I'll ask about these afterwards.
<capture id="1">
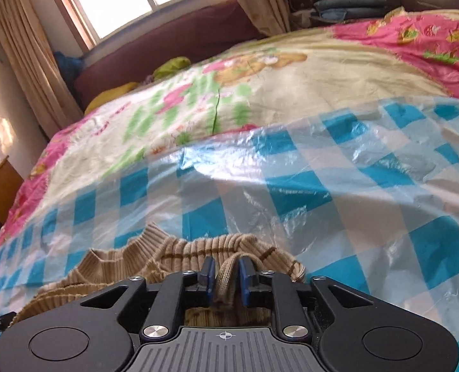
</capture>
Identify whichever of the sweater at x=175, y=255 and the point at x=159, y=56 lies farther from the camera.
the point at x=159, y=56
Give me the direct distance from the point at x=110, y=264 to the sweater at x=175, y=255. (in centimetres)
10 cm
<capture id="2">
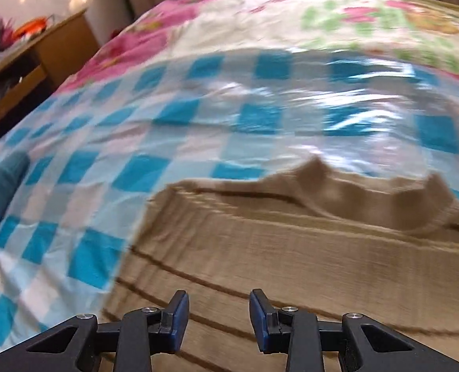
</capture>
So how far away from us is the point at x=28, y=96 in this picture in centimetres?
104 cm
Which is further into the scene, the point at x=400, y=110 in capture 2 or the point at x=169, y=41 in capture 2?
the point at x=169, y=41 in capture 2
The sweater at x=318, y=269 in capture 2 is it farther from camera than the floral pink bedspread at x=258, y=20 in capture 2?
no
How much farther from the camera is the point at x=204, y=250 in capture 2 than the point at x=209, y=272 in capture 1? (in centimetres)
13 cm
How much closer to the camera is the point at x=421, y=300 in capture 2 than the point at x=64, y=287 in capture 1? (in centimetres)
9 cm
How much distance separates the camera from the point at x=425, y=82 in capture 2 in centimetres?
32 cm
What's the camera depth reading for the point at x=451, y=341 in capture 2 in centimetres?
14 cm
